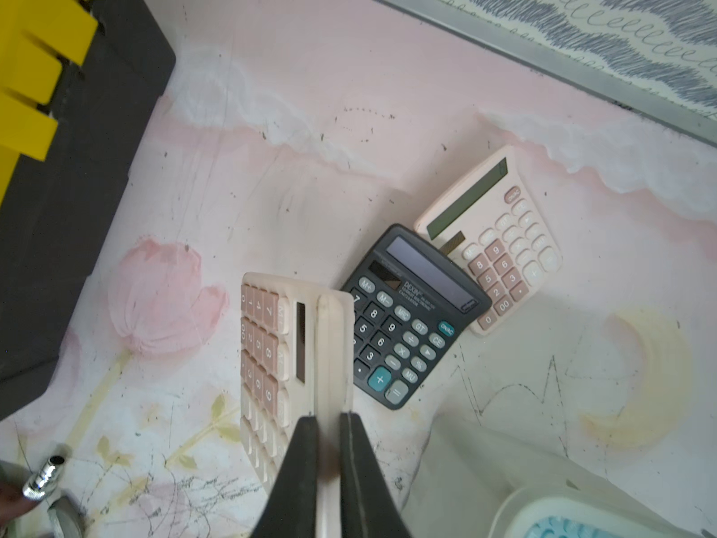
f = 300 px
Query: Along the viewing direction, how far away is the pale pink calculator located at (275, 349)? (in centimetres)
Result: Close to 14.4 cm.
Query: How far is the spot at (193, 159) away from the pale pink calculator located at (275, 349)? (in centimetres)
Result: The distance is about 22.2 cm.
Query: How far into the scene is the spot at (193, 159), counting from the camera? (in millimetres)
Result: Around 274 mm.
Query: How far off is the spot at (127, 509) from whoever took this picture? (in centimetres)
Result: That's 28.0 cm.
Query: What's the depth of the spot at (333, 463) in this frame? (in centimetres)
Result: It's about 9.2 cm away.
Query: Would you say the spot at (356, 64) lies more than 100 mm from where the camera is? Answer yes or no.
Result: yes
